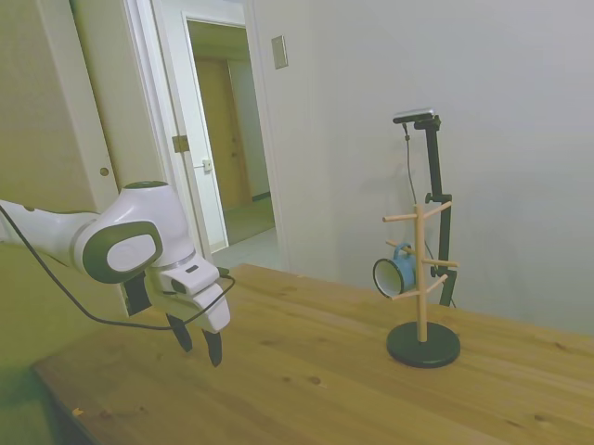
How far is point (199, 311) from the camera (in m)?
0.61
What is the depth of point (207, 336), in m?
0.64
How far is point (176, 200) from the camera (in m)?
0.59
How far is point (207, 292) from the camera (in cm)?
59.5
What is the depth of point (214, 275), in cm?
60.4
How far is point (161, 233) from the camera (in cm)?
56.3
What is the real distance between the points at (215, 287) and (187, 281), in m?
0.05
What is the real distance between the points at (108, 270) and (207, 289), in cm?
15.4
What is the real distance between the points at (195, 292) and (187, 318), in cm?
9.4
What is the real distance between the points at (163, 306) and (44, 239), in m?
0.23
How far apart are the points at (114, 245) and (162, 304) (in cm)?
22.0
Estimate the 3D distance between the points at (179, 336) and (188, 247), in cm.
21.0
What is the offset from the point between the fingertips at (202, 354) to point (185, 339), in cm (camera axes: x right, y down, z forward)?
-3.8, -2.4, 1.4
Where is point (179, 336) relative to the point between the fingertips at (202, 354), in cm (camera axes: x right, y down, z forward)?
-4.7, -3.2, 0.6
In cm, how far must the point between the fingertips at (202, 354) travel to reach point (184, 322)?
7.2
